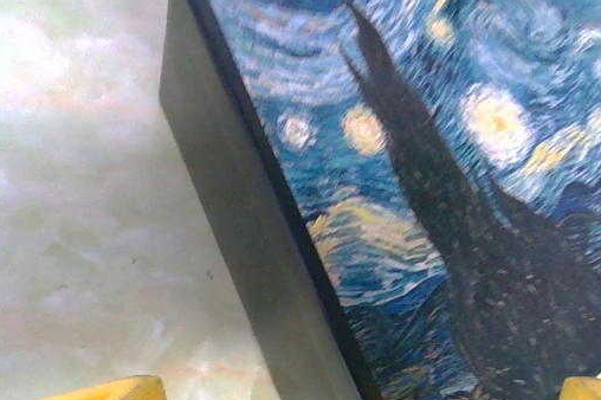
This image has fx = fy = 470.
<question>Which direction, left or right, aligns the end effector with the Starry Night tin at (451, 179)?</question>
<answer>right</answer>
<question>Vertical offset of the Starry Night tin at (451, 179) w.r.t. gripper axis, gripper frame.</question>
<answer>0.6 in up</answer>
<question>What distance along the pointing axis separates the jaws from the Starry Night tin at (451, 179)?</question>
<answer>2.6 in</answer>
